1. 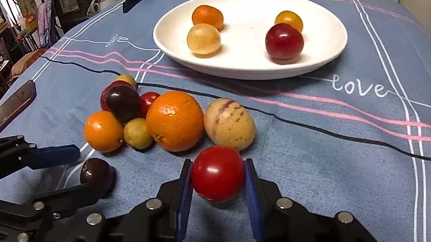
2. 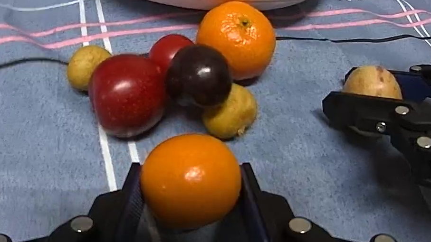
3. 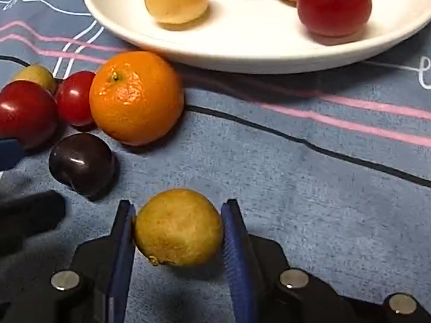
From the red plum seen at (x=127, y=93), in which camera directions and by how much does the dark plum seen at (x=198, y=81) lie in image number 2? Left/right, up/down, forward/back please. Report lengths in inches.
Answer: 1.2 inches to the right; 0.2 inches up; 0.2 inches back.
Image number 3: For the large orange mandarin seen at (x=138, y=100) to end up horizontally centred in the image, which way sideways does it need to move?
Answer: Right.
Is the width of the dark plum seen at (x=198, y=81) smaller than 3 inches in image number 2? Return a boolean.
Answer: True
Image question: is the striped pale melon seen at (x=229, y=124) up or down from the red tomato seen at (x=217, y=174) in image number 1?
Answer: Up.
